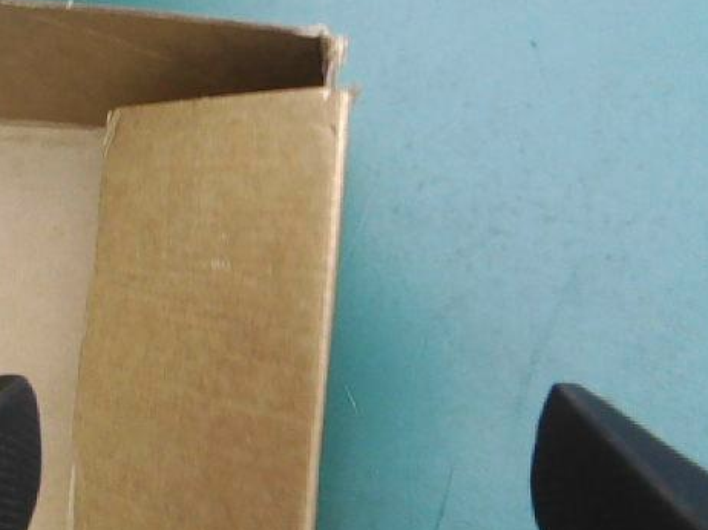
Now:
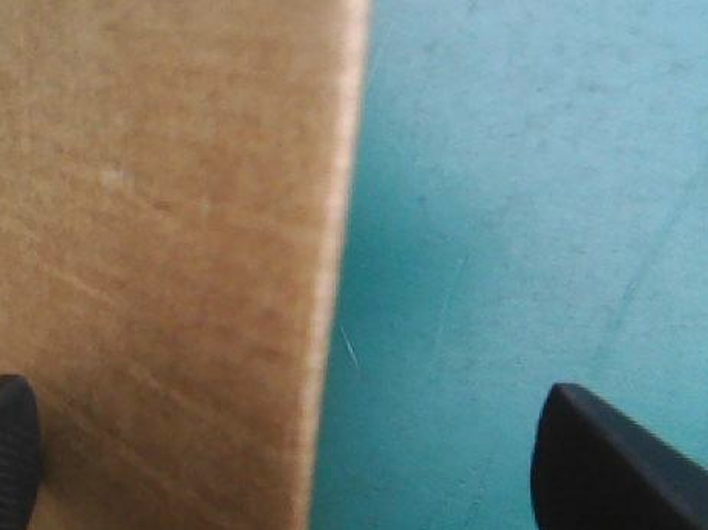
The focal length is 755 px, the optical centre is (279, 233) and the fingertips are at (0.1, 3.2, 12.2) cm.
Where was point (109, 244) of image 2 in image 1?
[215, 297]
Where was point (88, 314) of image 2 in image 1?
[200, 336]
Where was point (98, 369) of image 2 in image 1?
[208, 363]
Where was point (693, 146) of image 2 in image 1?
[563, 266]
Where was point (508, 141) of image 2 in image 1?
[447, 264]
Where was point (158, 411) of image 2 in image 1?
[245, 373]
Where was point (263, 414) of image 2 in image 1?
[302, 357]
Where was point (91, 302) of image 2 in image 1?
[203, 329]
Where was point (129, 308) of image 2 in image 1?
[227, 327]
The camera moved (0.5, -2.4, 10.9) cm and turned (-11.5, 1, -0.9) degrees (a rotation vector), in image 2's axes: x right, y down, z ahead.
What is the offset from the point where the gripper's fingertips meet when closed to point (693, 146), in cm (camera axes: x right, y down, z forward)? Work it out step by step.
Same point in image 1: (563, 266)
Lens distortion: small
With the camera's turn undone = (563, 266) rotated by (11.5, -1, 0.9) degrees = (552, 118)
Parallax in x = 552 - 693 = -141 px
Pixels from centre = 552 - 279 = 273 px
Depth = (focal length × move right - pixels from centre × move ahead) / parallax = (755 × 0.5 - 273 × 10.9) / (-141) = (377.5 - 2975.7) / (-141) = -2598.2 / (-141) = 18.4 cm
Right of the camera = (x - centre x) × depth / focal length = (693 - 279) × 18.4 / 755 = 10.1 cm
Down from the camera = (y - centre y) × depth / focal length = (146 - 233) × 18.4 / 755 = -2.1 cm
From the fingertips = (right, down, depth) - fingertips = (10.1, -2.1, 18.4) - (0.1, 3.2, 12.2) = (10.0, -5.3, 6.2) cm
Between the fingers? no
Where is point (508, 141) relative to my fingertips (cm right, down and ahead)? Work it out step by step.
Same point in image 1: (447, 264)
Lens distortion: small
With the camera's turn undone = (447, 264) rotated by (11.5, -1, 0.9) degrees = (436, 114)
Parallax in x = 436 - 508 = -72 px
Pixels from centre = 436 - 279 = 157 px
Depth = (focal length × move right - pixels from centre × move ahead) / parallax = (755 × 0.5 - 157 × 10.9) / (-72) = (377.5 - 1711.3) / (-72) = -1333.8 / (-72) = 18.5 cm
Right of the camera = (x - centre x) × depth / focal length = (508 - 279) × 18.5 / 755 = 5.6 cm
Down from the camera = (y - centre y) × depth / focal length = (141 - 233) × 18.5 / 755 = -2.3 cm
From the fingertips = (right, down, depth) - fingertips = (5.6, -2.3, 18.5) - (0.1, 3.2, 12.2) = (5.5, -5.5, 6.3) cm
Between the fingers? no
